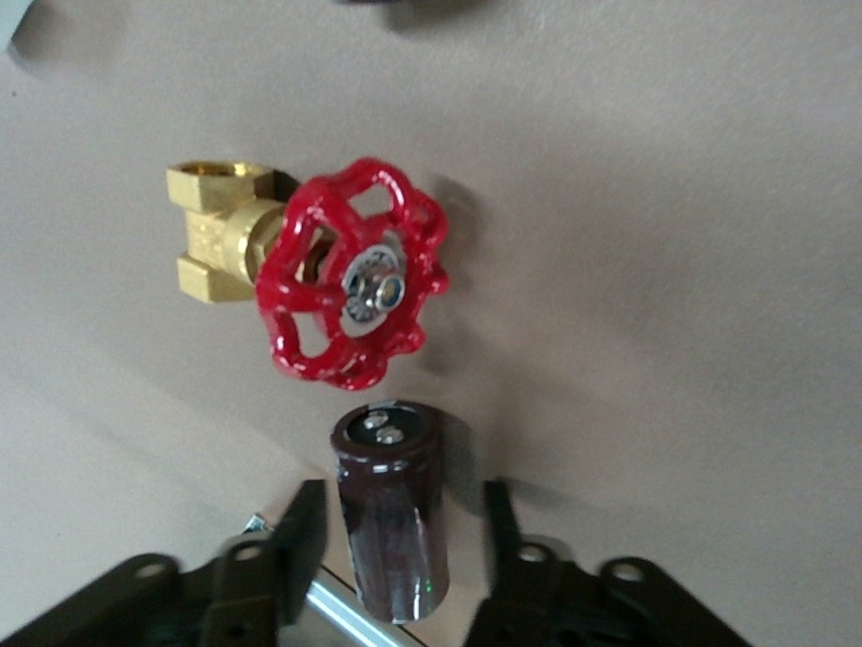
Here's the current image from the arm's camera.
<question>Which lies at the greater depth: the bench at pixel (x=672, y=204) or the capacitor? Answer in JSON.</question>
<answer>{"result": "capacitor"}</answer>
<question>What's the camera depth reading for the red-handled valve in inches? A rough figure will do. Answer in JSON.</question>
<answer>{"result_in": 4}</answer>
<question>The capacitor width in inches? A rough figure will do. Answer in JSON.</question>
<answer>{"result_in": 1}</answer>
